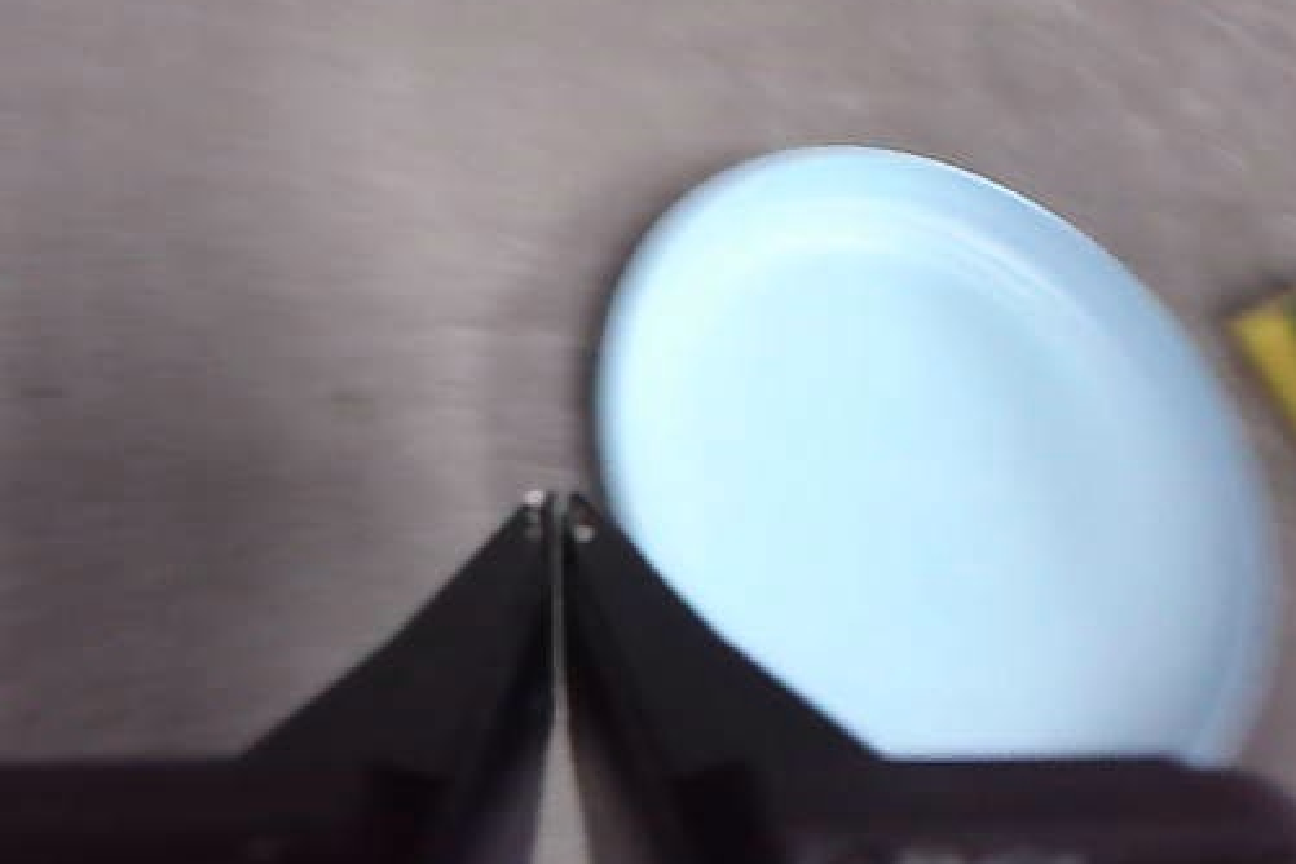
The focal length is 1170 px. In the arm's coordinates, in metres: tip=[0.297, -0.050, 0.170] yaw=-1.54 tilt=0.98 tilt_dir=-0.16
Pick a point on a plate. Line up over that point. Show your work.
Plate: at (914, 443)
Going straight down, the gripper lands at: (365, 808)
Gap right in the image ≈ 0.152 m
Gap up in the image ≈ 0.105 m
Image right, in the arm's axes = (cos(yaw), sin(yaw)) = (cos(-1.54), sin(-1.54)) = (0.031, -1.000)
Image up, in the arm's axes = (-sin(yaw), cos(yaw)) = (1.000, 0.031)
Move = gap right × image right + gap up × image up = 0.152 × (0.031, -1.000) + 0.105 × (1.000, 0.031) = (0.110, -0.149) m
New position = tip + move = (0.297, -0.050) + (0.110, -0.149) = (0.407, -0.199) m
Length of the move = √(0.110² + (-0.149)²) = 0.185 m
Already lined up (within 0.02 m)? 0.185 ≥ 0.02, so no
